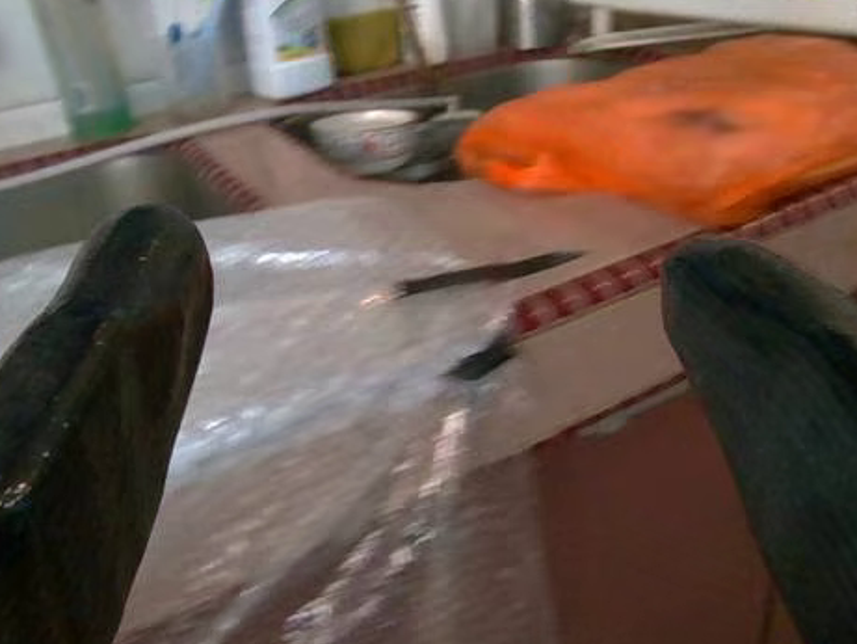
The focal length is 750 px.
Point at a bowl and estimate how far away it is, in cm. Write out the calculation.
Position in the image: (370, 142)
Opposite edges: (318, 147), (416, 138)
Size in the image = √((416 − 318)² + (147 − 138)²) = 98 px
True size ≈ 8.8 cm
Distance = focal length × true size ÷ size in the image = 750 × 8.8 ÷ 98 = 67.3 cm
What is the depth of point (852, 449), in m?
0.066
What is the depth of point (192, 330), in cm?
9.4
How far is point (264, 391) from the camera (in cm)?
27.9
